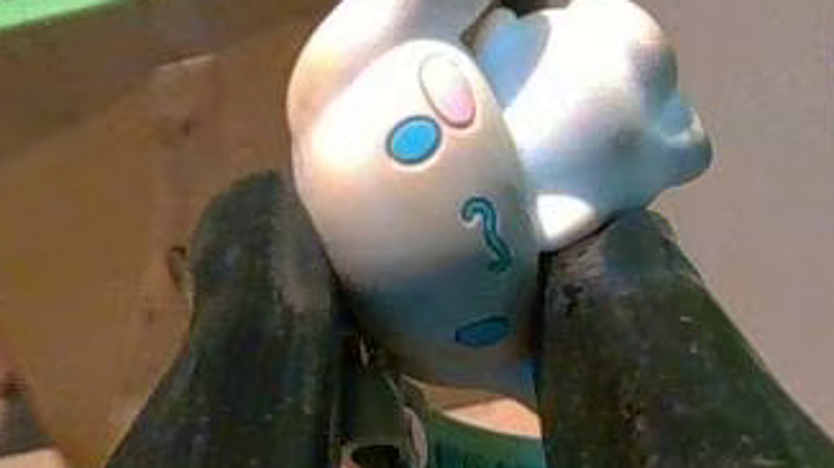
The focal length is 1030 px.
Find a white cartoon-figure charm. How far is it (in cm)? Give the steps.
Position in the image: (446, 162)
Endpoints: (320, 26), (590, 229)
Size in the image = √((590 − 320)² + (229 − 26)²) = 338 px
Real size ≈ 2.9 cm
Distance = focal length × real size ÷ size in the image = 1030 × 2.9 ÷ 338 = 8.8 cm
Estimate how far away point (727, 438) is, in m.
0.063
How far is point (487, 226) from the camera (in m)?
0.083
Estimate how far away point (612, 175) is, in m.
0.087
